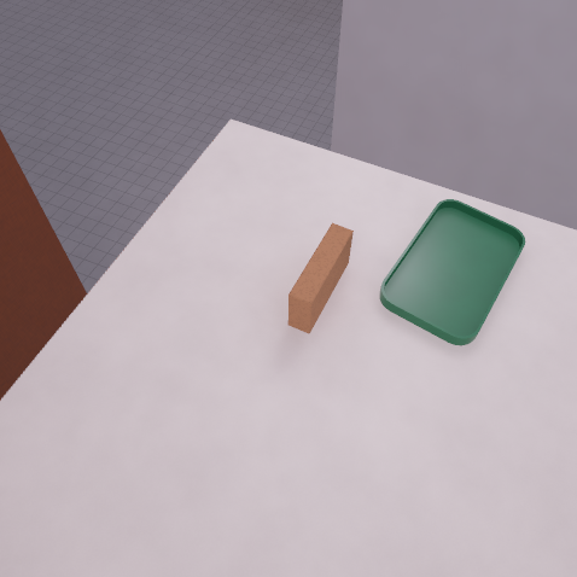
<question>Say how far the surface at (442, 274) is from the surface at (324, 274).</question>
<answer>4.4 in</answer>
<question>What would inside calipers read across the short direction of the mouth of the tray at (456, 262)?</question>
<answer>3.0 in</answer>
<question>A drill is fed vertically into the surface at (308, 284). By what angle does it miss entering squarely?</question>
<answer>0°</answer>
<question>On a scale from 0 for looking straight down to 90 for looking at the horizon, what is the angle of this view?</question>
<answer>35°</answer>
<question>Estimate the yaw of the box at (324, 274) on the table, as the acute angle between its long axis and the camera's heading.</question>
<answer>26°</answer>
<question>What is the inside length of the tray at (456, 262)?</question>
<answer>5.0 in</answer>
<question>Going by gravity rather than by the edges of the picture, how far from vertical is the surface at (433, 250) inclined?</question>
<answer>90°</answer>
